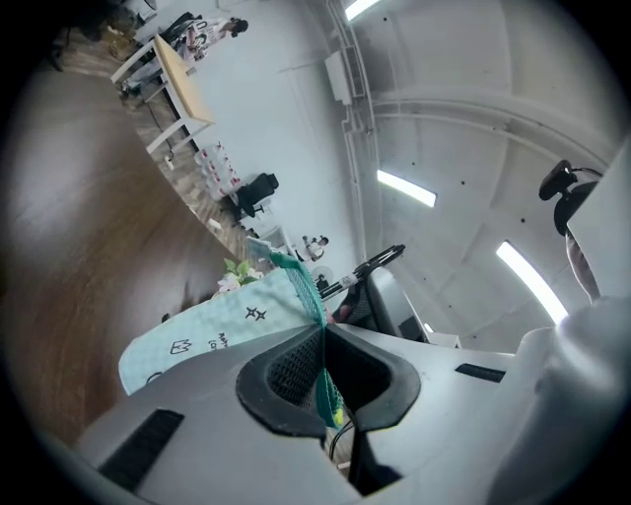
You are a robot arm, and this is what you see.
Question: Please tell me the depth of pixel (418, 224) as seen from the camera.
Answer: 332.1 cm.

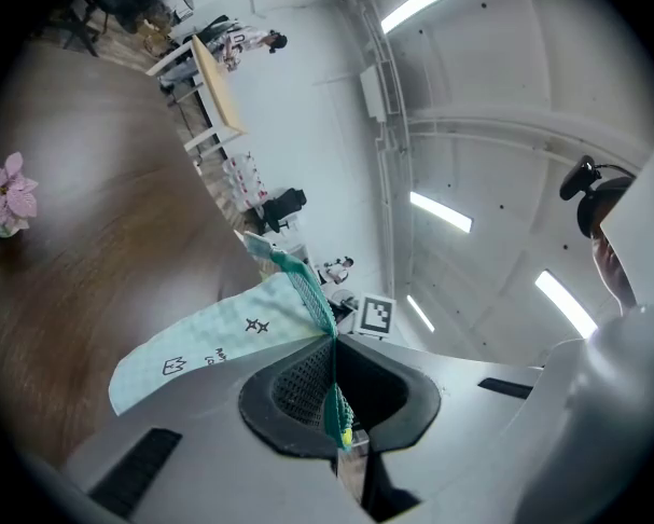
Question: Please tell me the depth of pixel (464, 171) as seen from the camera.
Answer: 197.9 cm.

